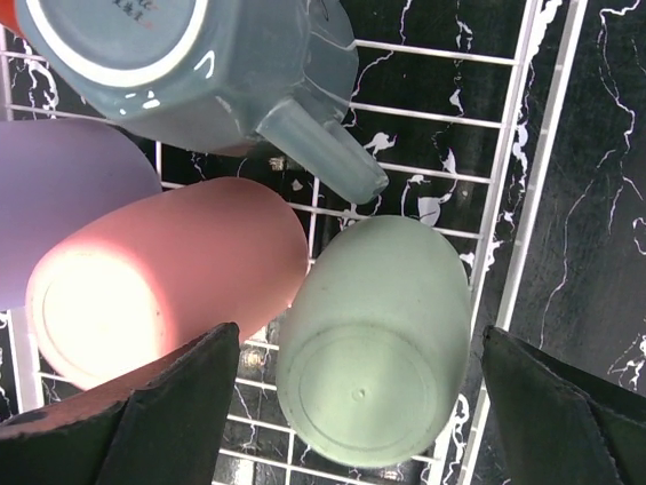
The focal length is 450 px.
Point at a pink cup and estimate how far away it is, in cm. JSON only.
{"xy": [193, 257], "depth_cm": 14.7}
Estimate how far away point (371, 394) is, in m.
0.127
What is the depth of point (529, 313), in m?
0.271
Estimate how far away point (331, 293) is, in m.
0.136
